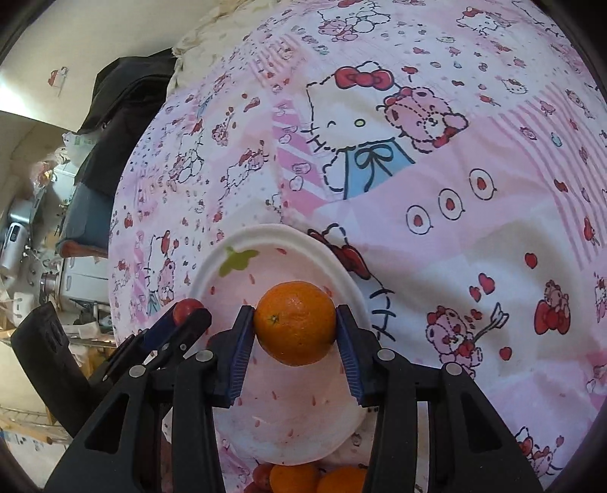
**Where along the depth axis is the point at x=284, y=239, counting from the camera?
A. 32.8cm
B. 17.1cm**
B. 17.1cm

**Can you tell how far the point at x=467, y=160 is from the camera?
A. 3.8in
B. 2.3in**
A. 3.8in

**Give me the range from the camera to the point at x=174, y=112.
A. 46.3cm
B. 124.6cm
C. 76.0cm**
A. 46.3cm

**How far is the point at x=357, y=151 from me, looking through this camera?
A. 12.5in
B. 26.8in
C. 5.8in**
C. 5.8in

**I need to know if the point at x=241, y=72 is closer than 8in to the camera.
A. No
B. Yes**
A. No

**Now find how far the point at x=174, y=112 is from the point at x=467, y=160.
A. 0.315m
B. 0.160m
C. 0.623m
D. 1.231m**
C. 0.623m

